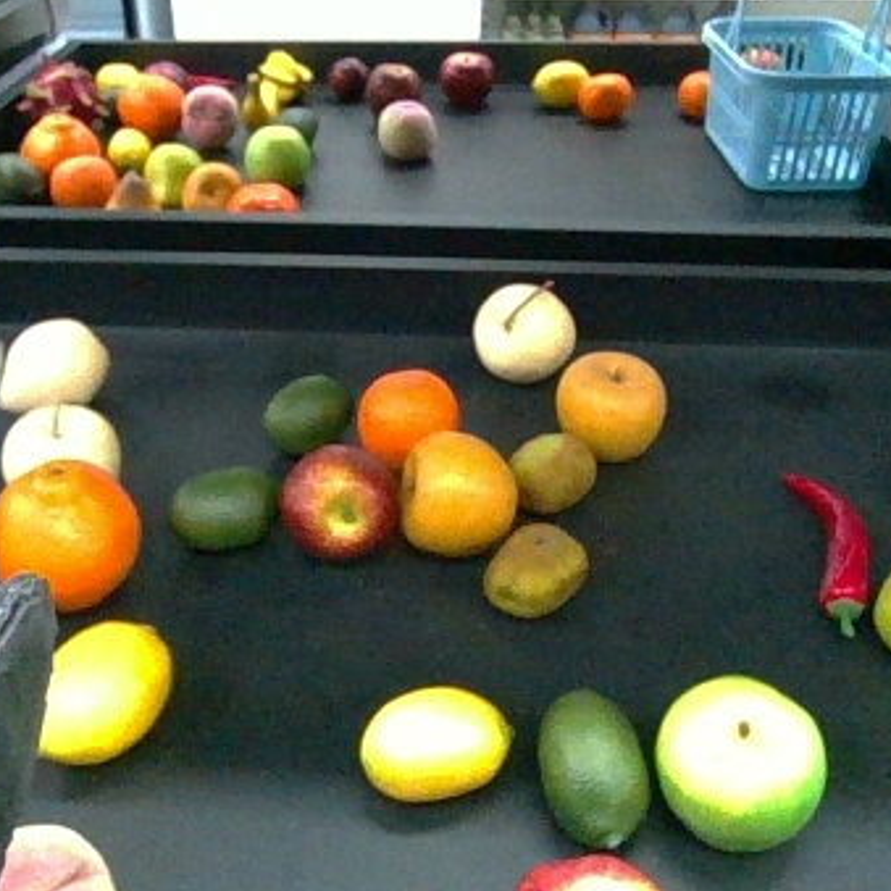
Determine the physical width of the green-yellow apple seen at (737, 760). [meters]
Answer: About 0.082m.
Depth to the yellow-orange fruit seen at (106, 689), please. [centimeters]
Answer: The camera is 56.1cm from the yellow-orange fruit seen at (106, 689).
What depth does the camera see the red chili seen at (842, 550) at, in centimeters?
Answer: Estimated at 69.1cm.
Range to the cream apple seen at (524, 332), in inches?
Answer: 35.4in, roughly.
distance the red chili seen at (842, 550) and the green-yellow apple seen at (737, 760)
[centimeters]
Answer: Looks like 23.7cm.
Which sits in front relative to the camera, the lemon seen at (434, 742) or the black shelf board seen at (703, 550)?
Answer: The lemon is nearer the lens.
